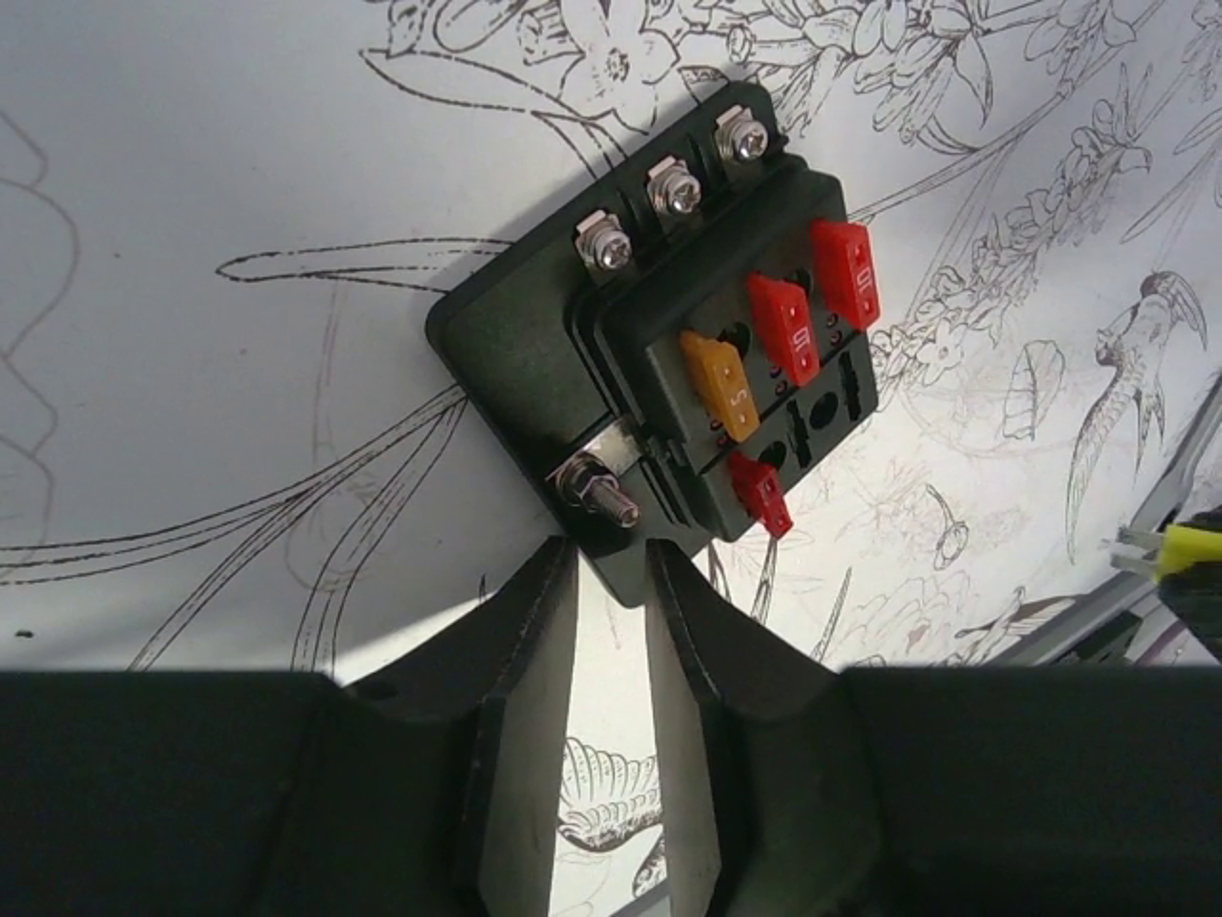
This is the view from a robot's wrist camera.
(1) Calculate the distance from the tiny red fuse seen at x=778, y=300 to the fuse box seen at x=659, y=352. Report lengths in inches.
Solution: 0.8 in
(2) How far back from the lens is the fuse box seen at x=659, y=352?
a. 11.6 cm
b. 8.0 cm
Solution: a
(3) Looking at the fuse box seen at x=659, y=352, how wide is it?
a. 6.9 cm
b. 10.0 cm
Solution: a
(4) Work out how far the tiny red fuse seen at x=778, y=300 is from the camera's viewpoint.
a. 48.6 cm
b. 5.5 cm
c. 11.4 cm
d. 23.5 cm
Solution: c
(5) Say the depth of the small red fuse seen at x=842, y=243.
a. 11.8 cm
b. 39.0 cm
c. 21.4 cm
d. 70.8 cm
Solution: a
